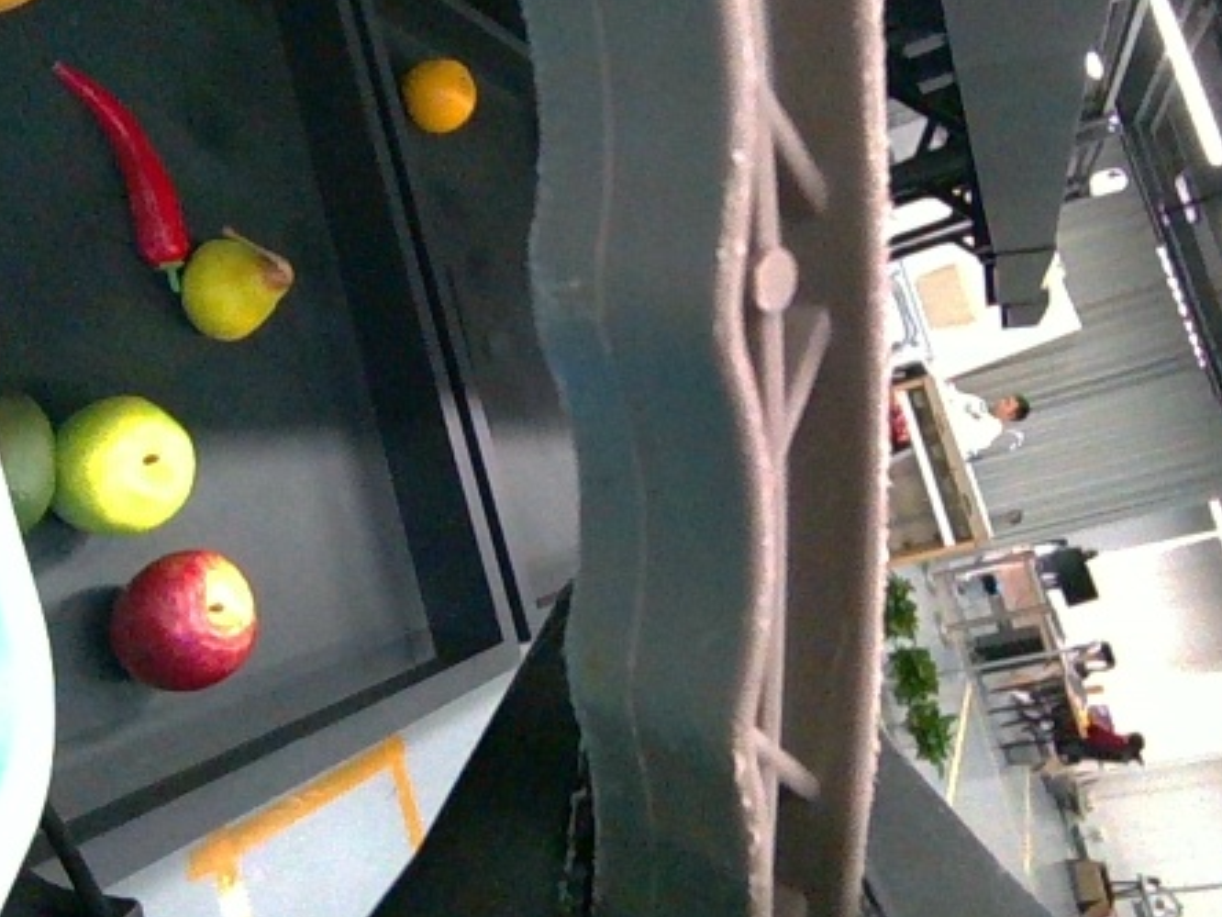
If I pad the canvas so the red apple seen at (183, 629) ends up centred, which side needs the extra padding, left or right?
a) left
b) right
a) left
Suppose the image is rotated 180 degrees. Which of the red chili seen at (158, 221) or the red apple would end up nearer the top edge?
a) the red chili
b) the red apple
b) the red apple
